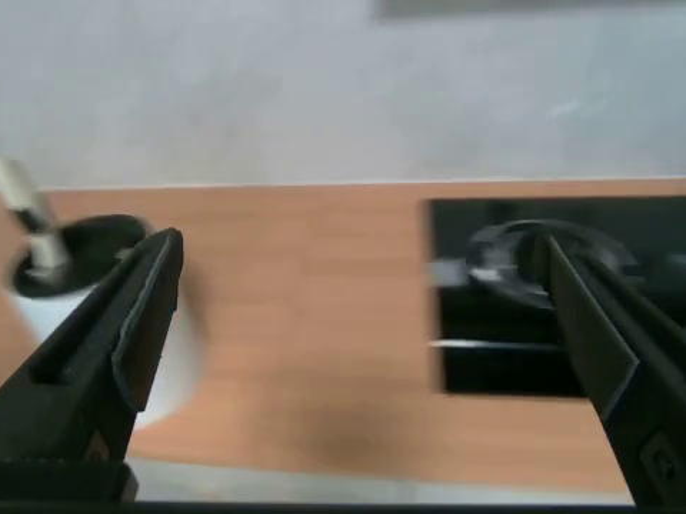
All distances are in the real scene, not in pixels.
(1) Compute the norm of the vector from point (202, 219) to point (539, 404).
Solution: about 62.5 cm
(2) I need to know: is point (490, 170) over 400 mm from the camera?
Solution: yes
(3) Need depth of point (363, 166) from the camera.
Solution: about 90.5 cm
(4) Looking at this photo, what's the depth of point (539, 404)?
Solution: about 50.8 cm
